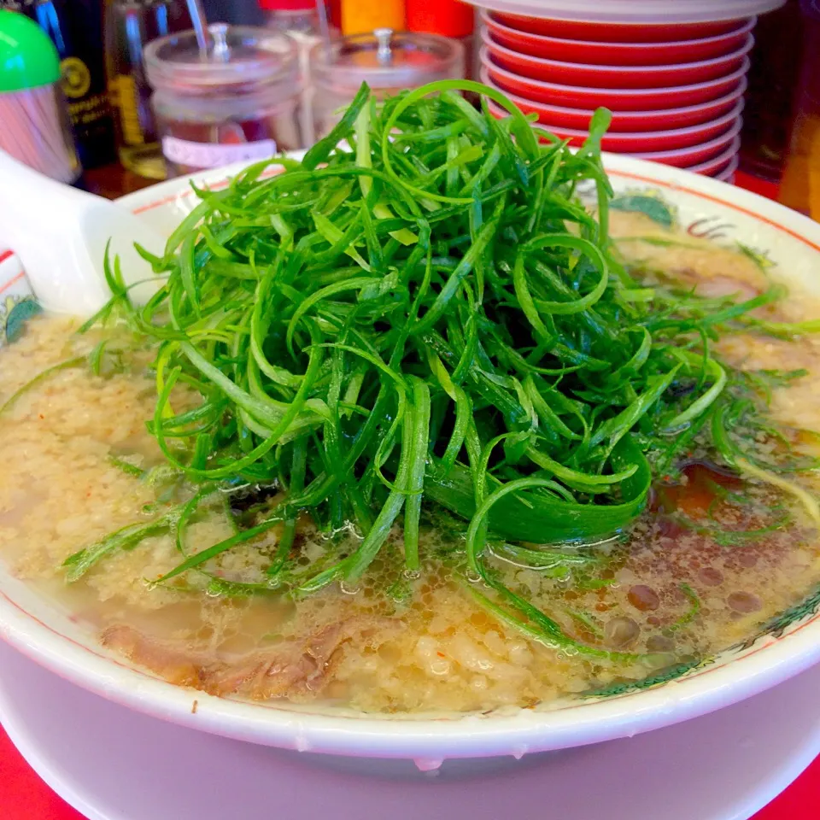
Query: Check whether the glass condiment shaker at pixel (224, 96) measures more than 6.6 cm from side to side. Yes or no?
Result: Yes
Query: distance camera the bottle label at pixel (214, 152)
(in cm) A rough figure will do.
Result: 65 cm
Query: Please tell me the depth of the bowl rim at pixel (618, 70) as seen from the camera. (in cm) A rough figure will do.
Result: 62 cm
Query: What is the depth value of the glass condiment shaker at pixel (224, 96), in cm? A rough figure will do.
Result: 67 cm
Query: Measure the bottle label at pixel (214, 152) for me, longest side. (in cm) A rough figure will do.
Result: 6 cm
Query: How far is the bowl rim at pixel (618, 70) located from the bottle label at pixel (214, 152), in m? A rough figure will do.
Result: 0.22 m
